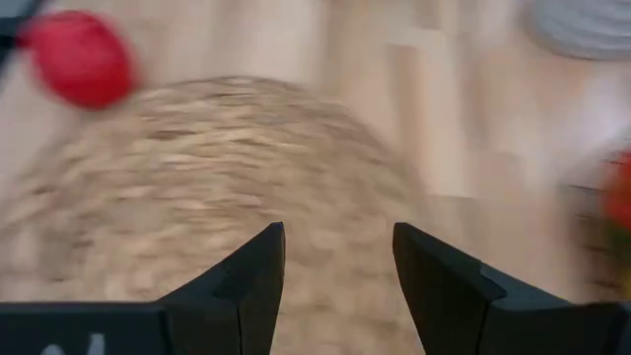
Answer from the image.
[request] i need the depth for the spot at x=529, y=86
I need it in centimeters. Roughly is fine. Answer in JSON.
[reply] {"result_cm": 33}
[request] What's the depth to the spot at x=579, y=185 in centimeters? Roughly is fine. Answer in JSON.
[reply] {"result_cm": 29}
[request] Relative to the camera, is the spot at x=467, y=325 farther off than the spot at x=547, y=203? Answer in JSON.
[reply] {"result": false}
[request] The spot at x=349, y=257 — depth in centimeters? Roughly is fine. Answer in JSON.
[reply] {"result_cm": 25}
[request] how far is it the spot at x=547, y=203 to the spot at x=579, y=185
I need it in centimeters. Roughly is fine. Answer in JSON.
[reply] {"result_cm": 4}
[request] Depth of the spot at x=343, y=182 from the viewer in centimeters? Roughly is fine. Answer in JSON.
[reply] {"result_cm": 28}
